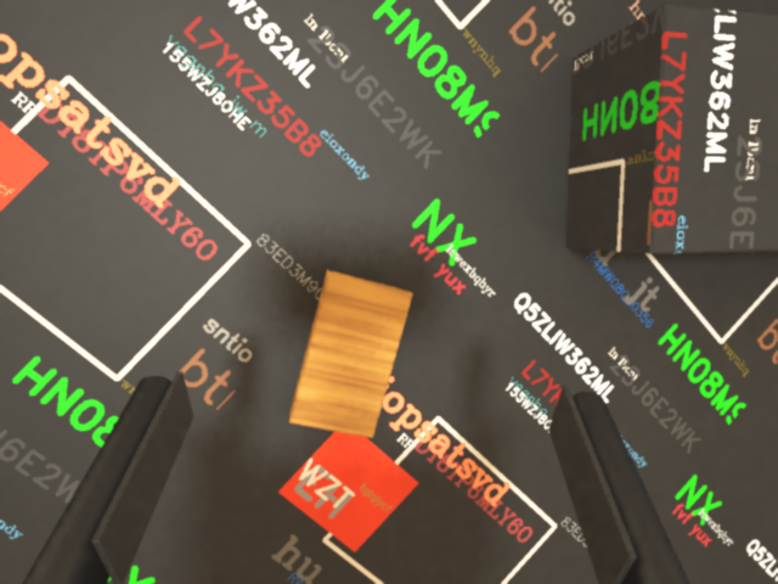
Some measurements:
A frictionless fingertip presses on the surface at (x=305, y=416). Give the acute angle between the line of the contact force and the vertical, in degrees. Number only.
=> 0
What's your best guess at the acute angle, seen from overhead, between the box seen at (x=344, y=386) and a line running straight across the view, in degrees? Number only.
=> 74
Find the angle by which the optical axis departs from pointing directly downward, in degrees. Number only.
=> 14
